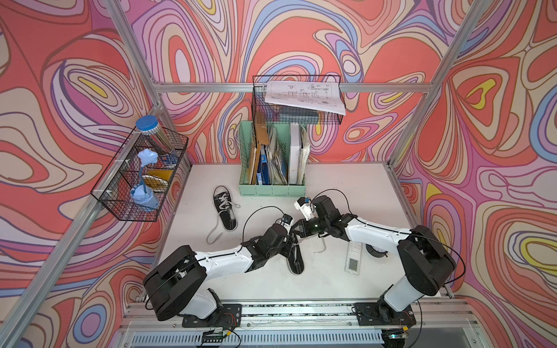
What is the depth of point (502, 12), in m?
0.643
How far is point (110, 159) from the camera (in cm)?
66.2
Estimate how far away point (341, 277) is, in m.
0.842
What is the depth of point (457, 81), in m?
0.813
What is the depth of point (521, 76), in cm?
59.0
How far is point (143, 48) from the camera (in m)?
0.804
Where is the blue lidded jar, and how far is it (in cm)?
(148, 126), 70.2 cm
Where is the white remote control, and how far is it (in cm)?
(352, 260), 86.1 cm
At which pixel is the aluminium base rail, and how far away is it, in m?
(459, 327), 0.731 m
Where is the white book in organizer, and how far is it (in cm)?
(294, 140), 94.6 cm
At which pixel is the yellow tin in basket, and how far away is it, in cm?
(154, 179), 71.4 cm
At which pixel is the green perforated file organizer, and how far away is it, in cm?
(281, 131), 108.0 cm
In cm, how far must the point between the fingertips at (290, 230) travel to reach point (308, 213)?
11.4
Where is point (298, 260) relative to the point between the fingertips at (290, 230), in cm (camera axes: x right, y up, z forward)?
3.0, -11.4, -1.7
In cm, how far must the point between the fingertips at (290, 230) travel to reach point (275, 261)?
14.6
